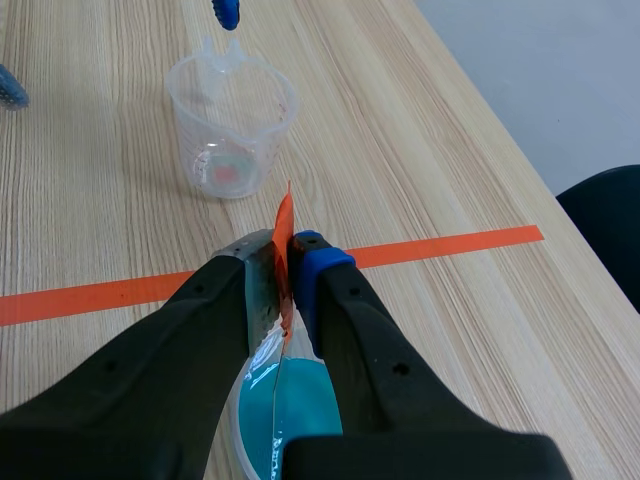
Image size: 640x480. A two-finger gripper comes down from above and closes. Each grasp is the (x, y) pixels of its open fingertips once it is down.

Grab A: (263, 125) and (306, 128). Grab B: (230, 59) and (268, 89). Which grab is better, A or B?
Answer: A

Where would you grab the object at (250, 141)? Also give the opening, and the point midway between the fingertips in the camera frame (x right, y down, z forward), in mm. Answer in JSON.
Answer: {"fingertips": [[163, 75], [230, 104]], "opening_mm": 58, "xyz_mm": [-104, -120, 315]}

